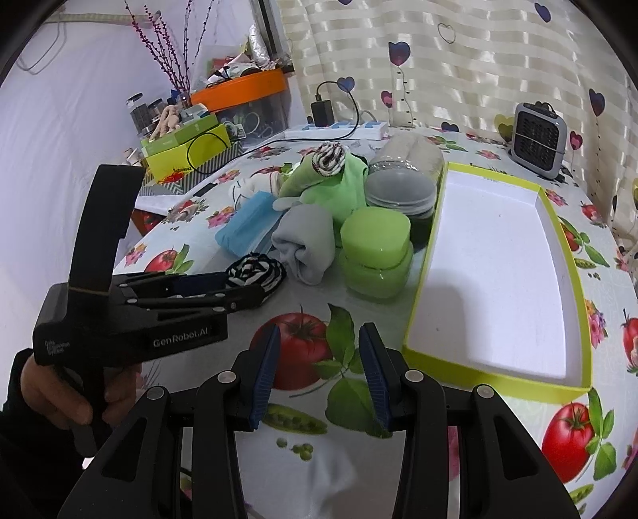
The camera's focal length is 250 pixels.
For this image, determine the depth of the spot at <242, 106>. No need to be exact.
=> 57 cm
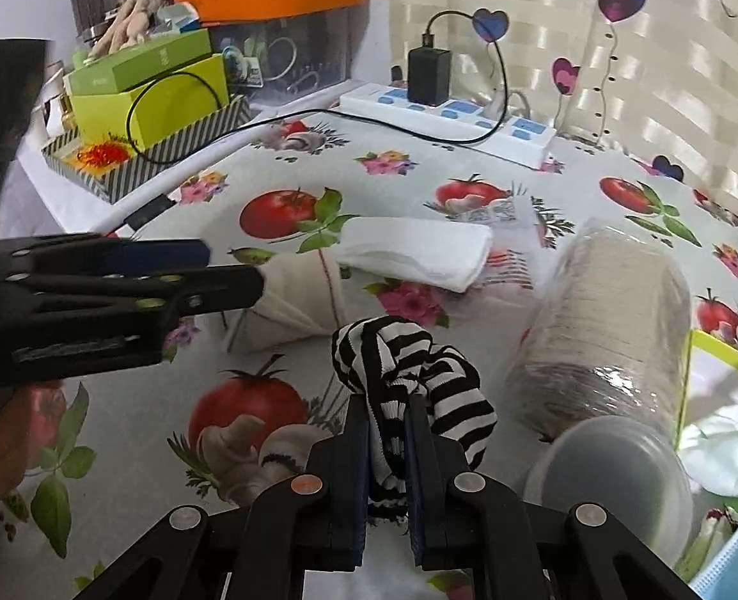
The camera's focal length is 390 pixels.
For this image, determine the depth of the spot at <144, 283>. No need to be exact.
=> 12 cm
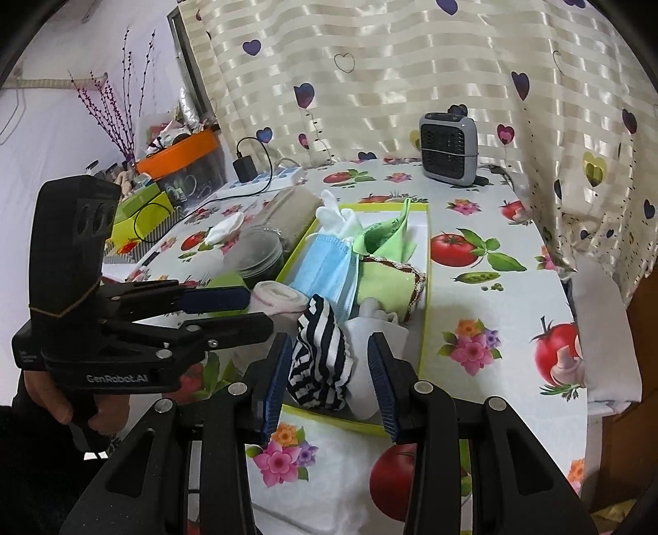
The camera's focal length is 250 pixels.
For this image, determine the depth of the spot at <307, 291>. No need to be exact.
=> 21 cm
